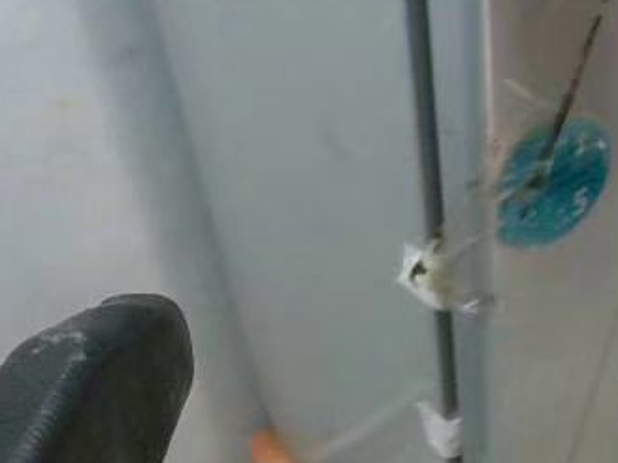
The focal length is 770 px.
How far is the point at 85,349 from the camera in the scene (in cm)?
7.7

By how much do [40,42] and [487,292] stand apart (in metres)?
0.517

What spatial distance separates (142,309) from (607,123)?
327mm

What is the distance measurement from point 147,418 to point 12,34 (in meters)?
0.699

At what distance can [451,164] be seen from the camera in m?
0.359

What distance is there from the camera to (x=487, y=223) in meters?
0.360

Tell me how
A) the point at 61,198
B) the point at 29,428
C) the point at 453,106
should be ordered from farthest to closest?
the point at 61,198, the point at 453,106, the point at 29,428

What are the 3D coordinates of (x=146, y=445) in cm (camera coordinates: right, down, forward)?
(-1.8, 2.4, 8.7)

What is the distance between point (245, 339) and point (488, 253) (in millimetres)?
524

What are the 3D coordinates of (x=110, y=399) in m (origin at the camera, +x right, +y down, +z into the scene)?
(-0.019, 0.017, 0.076)

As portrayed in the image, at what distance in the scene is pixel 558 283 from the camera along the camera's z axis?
0.402 m

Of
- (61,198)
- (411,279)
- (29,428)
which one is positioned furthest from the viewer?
(61,198)

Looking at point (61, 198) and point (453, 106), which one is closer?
point (453, 106)

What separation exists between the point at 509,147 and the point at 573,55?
0.049 m

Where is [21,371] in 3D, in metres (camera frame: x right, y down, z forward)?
(-0.027, 0.013, 0.074)

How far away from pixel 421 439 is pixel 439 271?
16.4 centimetres

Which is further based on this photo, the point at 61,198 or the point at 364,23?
the point at 61,198

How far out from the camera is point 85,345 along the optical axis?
0.256 ft

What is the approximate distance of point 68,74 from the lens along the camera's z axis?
2.452 feet

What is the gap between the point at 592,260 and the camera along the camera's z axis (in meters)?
0.407

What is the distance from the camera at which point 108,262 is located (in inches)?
32.59

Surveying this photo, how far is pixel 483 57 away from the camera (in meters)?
0.319

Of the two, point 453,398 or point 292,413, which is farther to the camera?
point 292,413
